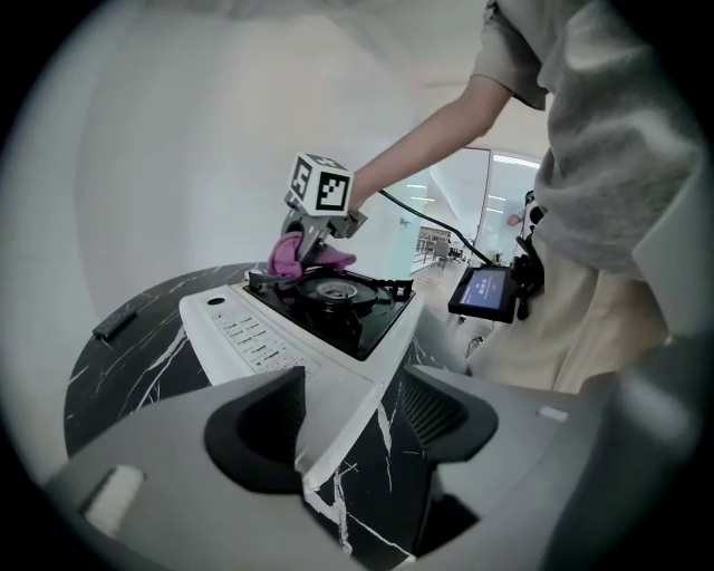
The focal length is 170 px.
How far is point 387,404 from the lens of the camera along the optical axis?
0.178 meters

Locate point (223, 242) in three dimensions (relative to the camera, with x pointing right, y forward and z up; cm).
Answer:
(-65.0, 68.4, 21.2)

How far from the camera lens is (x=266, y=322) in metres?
0.163

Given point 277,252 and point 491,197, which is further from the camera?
point 491,197

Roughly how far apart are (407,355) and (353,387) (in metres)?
0.186

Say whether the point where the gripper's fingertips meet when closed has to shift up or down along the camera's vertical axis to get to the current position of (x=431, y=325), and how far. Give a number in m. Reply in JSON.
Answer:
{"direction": "down", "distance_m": 0.036}

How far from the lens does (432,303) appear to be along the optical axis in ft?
7.734

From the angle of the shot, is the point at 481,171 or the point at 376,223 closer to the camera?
the point at 376,223

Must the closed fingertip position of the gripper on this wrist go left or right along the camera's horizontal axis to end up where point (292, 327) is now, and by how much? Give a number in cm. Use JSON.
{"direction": "left", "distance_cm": 7.4}

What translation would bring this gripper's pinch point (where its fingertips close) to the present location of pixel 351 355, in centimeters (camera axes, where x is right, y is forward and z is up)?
(-1.2, 3.1, -0.8)

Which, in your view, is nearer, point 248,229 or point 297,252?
point 297,252

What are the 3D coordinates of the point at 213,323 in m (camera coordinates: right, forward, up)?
(-0.149, 0.142, -0.040)

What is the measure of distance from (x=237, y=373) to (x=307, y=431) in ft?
0.216

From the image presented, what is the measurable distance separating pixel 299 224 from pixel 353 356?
0.241 m

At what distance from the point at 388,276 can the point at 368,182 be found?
191.2 centimetres

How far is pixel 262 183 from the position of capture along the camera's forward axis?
0.717m

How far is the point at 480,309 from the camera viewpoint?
17.1 centimetres

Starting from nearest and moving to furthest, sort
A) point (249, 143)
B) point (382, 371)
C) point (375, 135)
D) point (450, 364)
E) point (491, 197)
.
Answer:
point (382, 371) → point (450, 364) → point (249, 143) → point (375, 135) → point (491, 197)

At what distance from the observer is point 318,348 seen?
5.59 inches

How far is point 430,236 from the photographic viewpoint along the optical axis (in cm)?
415.8

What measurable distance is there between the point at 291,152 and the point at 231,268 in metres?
0.719

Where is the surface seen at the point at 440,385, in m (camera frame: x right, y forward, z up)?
(0.037, 0.065, -0.045)

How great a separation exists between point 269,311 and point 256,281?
0.096 m

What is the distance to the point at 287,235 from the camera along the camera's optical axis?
27.7cm

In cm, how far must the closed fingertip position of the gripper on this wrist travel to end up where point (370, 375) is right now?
2.2

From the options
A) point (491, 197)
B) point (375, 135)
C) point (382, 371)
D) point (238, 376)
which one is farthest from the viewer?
point (491, 197)

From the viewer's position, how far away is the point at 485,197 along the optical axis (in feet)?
5.763
